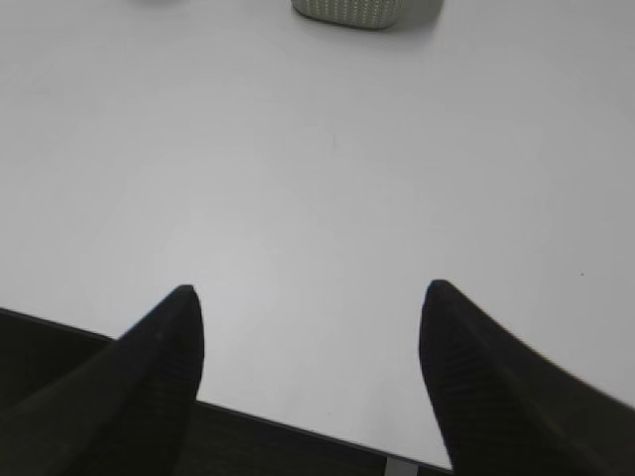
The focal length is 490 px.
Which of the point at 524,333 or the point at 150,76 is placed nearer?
the point at 524,333

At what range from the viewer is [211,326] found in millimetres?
332

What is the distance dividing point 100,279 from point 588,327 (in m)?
0.344

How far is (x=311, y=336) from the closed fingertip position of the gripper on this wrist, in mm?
216

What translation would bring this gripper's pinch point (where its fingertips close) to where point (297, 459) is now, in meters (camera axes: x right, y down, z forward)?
(-0.012, 0.118, 0.172)

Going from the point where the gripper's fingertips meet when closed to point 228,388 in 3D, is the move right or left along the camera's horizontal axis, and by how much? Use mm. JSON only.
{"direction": "left", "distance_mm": 57}

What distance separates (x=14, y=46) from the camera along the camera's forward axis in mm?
474

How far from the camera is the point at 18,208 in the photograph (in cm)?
37.7

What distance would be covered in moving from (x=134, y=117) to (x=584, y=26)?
18.39 inches

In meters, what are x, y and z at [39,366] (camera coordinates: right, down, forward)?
(-0.179, 0.094, 0.313)

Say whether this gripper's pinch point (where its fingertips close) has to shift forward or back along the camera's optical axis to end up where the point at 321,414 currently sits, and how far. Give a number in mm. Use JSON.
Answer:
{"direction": "forward", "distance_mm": 184}

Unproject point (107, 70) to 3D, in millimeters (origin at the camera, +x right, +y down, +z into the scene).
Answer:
(-198, -140, 460)

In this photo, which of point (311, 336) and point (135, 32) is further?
point (135, 32)

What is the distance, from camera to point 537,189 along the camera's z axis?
40.4cm

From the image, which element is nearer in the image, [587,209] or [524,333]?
[524,333]

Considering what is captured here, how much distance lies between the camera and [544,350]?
332mm

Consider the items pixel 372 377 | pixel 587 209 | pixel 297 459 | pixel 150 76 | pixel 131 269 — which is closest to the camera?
pixel 297 459

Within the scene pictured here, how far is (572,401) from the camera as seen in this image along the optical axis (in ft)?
0.235

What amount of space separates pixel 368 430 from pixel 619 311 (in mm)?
200

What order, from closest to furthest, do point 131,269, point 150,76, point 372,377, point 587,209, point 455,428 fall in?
point 455,428, point 372,377, point 131,269, point 587,209, point 150,76

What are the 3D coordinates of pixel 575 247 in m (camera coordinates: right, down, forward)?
(0.196, 0.021, 0.376)

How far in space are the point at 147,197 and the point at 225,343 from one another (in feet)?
0.453

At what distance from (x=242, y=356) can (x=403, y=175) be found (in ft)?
0.642

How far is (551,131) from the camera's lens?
17.30 inches

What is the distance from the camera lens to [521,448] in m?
0.071

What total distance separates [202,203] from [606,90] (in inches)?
15.45

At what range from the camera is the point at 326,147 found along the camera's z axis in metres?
0.421
